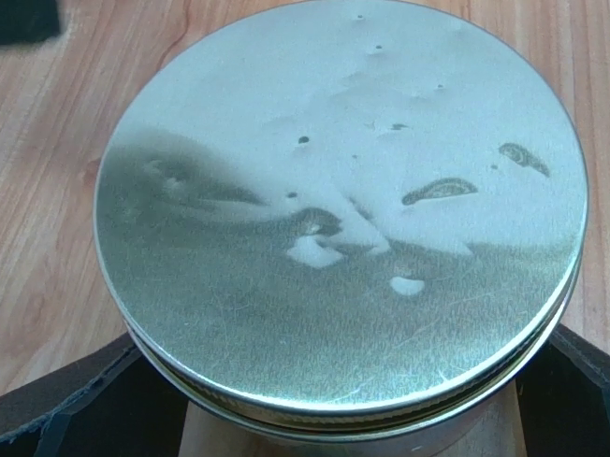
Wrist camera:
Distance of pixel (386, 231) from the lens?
9.3 cm

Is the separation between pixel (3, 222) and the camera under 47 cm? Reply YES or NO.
YES

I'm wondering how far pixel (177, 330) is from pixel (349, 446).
3.1 cm

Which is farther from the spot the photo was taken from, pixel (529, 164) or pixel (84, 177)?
Pixel (84, 177)

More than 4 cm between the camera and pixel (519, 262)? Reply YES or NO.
YES

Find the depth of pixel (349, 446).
9.2 cm

